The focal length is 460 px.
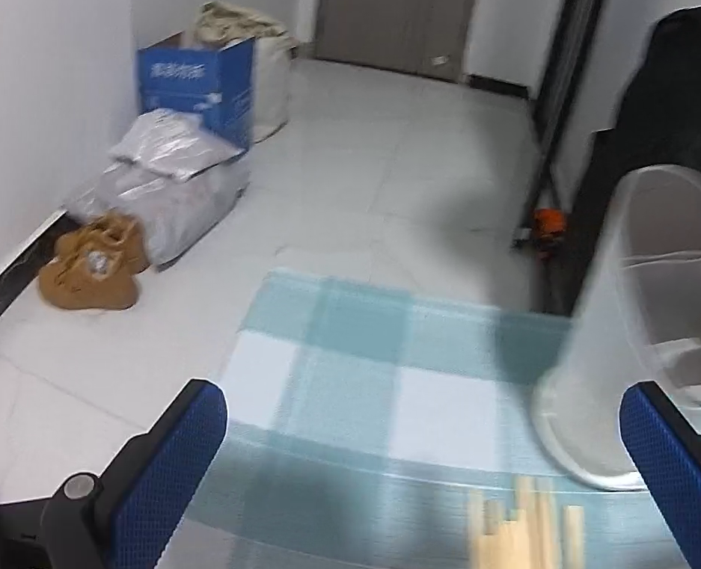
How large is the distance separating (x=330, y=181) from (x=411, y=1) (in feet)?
4.547

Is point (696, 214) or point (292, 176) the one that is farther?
point (292, 176)

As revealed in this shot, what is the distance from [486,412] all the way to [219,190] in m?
0.955

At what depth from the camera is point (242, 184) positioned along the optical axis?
46.90 inches

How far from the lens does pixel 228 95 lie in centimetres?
116.2

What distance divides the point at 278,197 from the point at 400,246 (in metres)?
0.371

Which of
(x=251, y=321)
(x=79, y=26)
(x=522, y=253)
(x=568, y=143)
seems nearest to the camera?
(x=251, y=321)

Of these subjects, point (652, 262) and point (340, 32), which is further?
point (340, 32)

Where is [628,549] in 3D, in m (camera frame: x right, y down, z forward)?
(0.159, 0.165, 0.207)

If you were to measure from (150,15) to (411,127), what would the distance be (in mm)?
1056

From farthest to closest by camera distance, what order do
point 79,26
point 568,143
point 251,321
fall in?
point 568,143, point 79,26, point 251,321

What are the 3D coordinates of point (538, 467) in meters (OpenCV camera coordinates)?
(0.114, 0.118, 0.258)

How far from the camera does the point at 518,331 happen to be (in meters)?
0.349

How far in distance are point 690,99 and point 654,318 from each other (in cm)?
31.0

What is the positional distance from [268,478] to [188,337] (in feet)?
2.161

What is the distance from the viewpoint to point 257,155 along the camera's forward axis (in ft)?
4.625

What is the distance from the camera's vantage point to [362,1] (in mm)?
2092

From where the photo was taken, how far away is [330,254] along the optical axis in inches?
42.20

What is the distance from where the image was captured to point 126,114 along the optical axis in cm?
111.3

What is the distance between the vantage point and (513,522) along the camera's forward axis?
8.98 inches

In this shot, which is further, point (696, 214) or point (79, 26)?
point (79, 26)

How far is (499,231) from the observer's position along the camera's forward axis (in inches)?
47.34

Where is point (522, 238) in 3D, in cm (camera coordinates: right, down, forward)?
(42.9, -11.5, 109.6)
